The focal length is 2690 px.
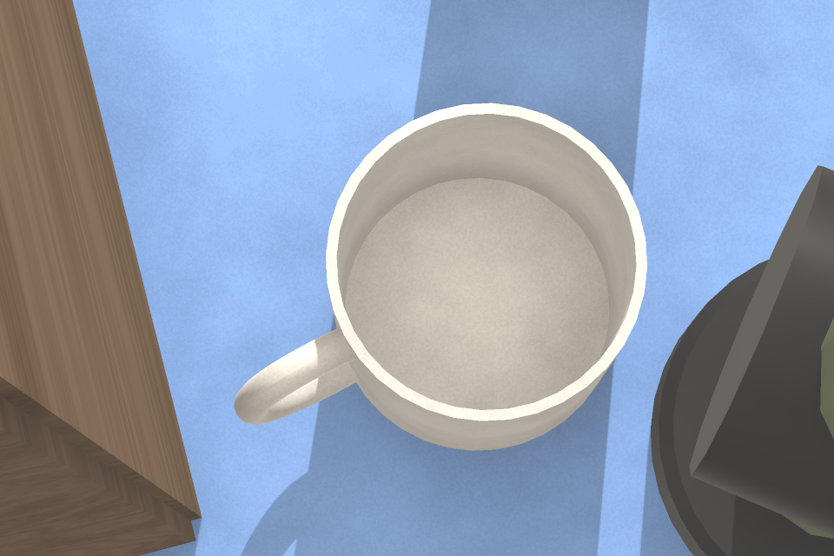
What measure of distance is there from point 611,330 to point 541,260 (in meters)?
0.04

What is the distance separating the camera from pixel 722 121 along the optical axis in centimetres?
85.0

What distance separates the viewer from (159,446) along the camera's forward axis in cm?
72.7

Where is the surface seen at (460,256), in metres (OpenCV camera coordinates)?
(0.013, -0.007, 0.839)

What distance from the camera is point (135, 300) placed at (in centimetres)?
78.3

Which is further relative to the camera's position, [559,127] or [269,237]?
[269,237]

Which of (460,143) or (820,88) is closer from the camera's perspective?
(460,143)

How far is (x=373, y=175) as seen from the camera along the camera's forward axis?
75.8 cm

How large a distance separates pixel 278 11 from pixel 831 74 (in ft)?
0.58

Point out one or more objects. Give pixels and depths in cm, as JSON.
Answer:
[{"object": "mug", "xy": [471, 281], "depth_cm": 83.8}]

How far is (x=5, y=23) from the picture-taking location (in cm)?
59.3

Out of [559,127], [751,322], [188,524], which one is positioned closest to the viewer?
[751,322]

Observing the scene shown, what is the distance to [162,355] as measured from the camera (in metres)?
0.84

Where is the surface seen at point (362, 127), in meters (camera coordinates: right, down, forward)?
(-0.017, -0.048, 0.849)

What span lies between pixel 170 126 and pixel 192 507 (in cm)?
12.7

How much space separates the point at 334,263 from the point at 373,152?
0.108 ft

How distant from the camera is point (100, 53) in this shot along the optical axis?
0.85m

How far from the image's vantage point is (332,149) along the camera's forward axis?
2.783 feet
